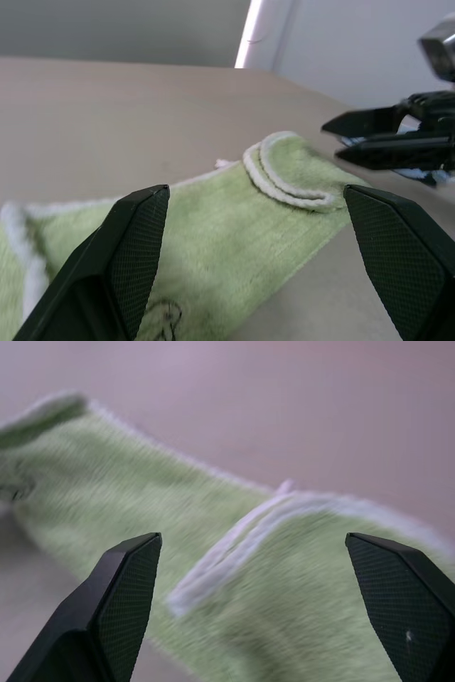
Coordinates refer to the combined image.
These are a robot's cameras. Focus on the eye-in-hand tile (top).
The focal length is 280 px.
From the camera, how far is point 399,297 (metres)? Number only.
0.071

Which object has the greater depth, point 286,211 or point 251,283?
point 286,211

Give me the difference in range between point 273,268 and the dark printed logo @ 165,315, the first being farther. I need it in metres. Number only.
0.045

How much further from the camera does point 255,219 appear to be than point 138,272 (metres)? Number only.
0.155

